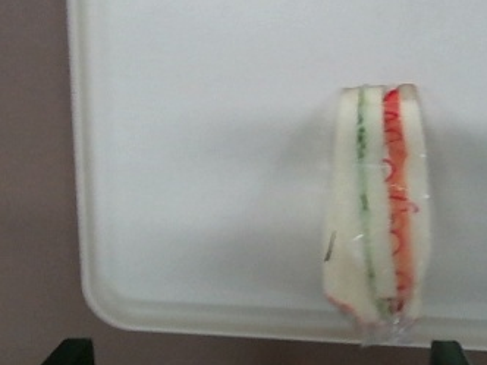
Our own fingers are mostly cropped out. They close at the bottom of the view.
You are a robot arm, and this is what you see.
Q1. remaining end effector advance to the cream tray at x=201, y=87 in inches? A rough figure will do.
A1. 8 in.

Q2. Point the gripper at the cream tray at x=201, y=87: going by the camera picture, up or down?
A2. Up.

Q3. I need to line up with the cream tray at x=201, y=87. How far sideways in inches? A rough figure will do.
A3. Left: 2 in.

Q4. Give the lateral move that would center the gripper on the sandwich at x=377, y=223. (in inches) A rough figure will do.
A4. Right: 2 in.

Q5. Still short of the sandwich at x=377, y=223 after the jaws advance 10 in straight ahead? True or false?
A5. False.

